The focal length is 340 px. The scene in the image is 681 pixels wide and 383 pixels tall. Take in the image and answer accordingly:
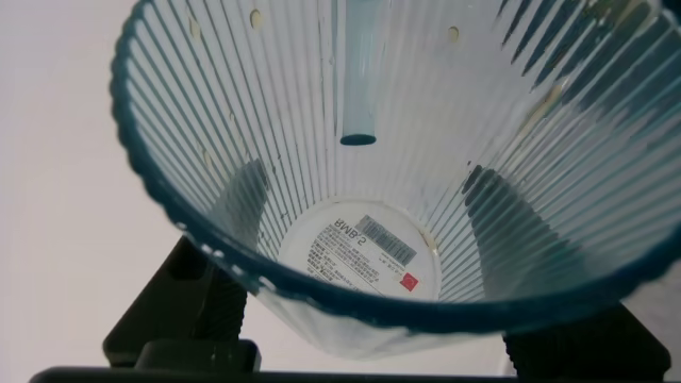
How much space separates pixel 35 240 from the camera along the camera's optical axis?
1.059 feet

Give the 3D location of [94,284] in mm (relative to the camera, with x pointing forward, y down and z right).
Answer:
(318, 88, -224)

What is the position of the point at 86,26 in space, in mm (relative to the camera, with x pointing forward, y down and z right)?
(323, -156, -234)

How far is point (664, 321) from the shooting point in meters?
0.251

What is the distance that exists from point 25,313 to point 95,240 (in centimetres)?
9.4

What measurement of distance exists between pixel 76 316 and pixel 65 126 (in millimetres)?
180

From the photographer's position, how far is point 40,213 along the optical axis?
32.4 centimetres

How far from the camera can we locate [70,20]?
0.323 m

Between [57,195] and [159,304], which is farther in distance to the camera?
[57,195]

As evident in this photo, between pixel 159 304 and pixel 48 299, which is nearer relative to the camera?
pixel 159 304

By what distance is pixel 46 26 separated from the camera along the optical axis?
13.06 inches

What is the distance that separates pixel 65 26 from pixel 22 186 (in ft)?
0.521

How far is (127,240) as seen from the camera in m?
0.318

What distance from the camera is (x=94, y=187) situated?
32.2 cm

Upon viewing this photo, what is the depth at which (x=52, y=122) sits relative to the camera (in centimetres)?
32.6

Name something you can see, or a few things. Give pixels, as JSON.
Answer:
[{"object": "cup", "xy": [427, 106]}]

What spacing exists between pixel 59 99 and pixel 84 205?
0.105m
